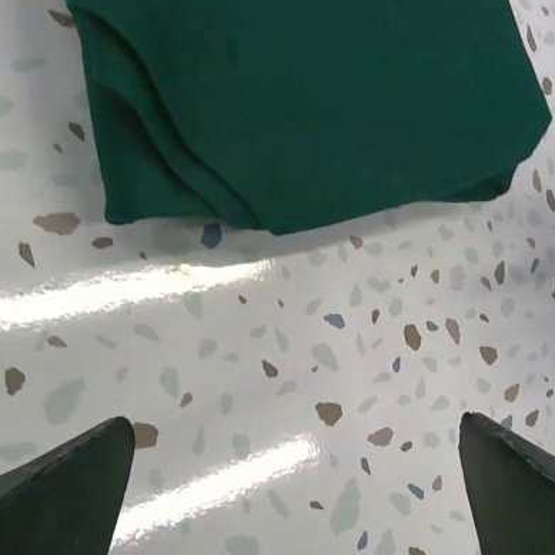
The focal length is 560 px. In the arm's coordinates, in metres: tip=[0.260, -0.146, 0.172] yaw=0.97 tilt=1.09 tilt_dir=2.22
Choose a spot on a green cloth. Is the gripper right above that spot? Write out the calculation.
Green cloth: pixel (281, 109)
Going straight down, the gripper lands at: (141, 420)
Offset right in the image ≈ 0.044 m
Offset up in the image ≈ 0.154 m
Image right, in the arm's axes = (cos(yaw), sin(yaw)) = (cos(0.97), sin(0.97)) = (0.565, 0.825)
Image up, in the arm's axes = (-sin(yaw), cos(yaw)) = (-0.825, 0.565)
Move = offset right * image right + offset up * image up = 0.044 * (0.565, 0.825) + 0.154 * (-0.825, 0.565) = (-0.102, 0.123) m
New position = tip + move = (0.260, -0.146) + (-0.102, 0.123) = (0.158, -0.023) m
Length of the move = sqrt((-0.102)^2 + 0.123^2) = 0.160 m
Lined up (within 0.02 m)? 0.160 >= 0.02, so no
